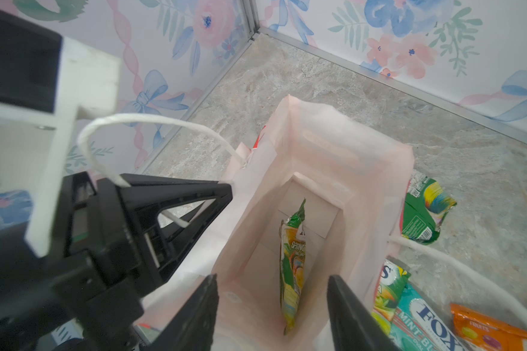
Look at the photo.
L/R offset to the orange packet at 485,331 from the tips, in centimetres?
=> Right: 31.4 centimetres
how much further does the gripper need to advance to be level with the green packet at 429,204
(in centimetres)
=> 22.8 centimetres
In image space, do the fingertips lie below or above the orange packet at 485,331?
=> Above
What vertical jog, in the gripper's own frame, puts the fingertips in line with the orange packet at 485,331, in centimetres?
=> Down: 24.1 centimetres
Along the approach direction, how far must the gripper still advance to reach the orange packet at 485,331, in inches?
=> 4.0 inches
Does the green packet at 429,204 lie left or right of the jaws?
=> Right
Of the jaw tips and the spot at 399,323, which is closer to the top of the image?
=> The jaw tips
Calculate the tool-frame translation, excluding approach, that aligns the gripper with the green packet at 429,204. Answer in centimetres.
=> Right: 28.0 centimetres, down: 12.1 centimetres
